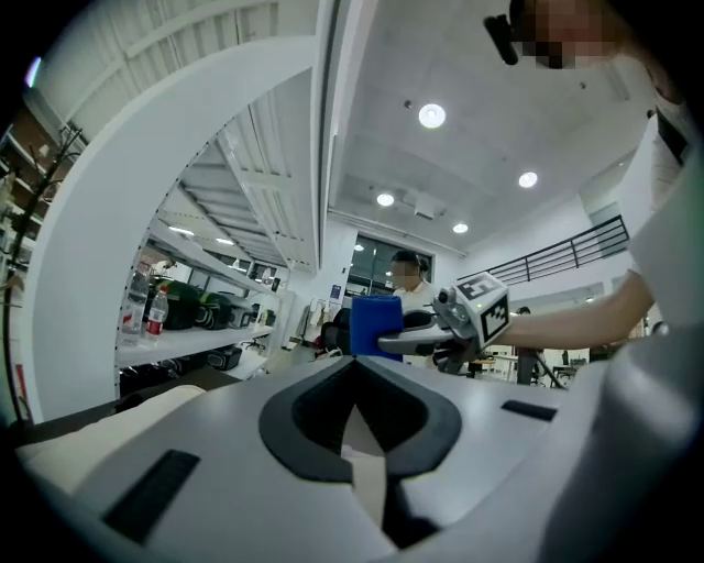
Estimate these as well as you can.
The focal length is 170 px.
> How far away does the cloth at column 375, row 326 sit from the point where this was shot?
21.3 cm
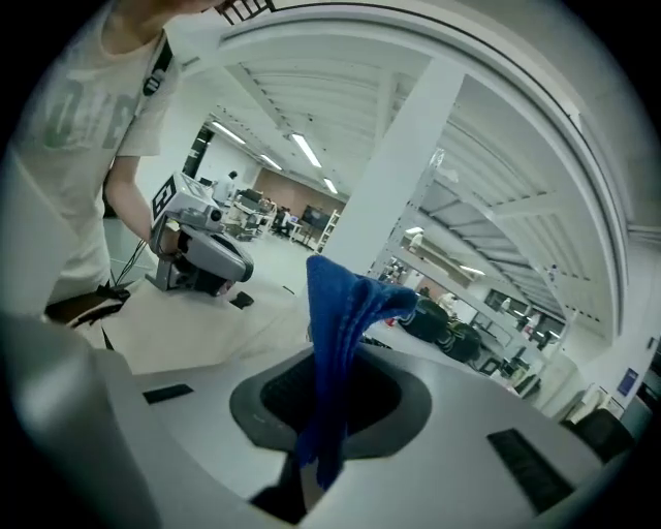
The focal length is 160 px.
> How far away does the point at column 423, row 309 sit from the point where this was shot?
89.4 cm
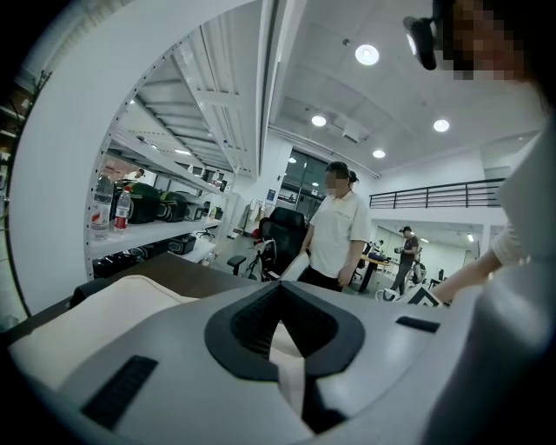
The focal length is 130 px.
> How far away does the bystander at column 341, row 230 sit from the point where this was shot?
84.5 cm
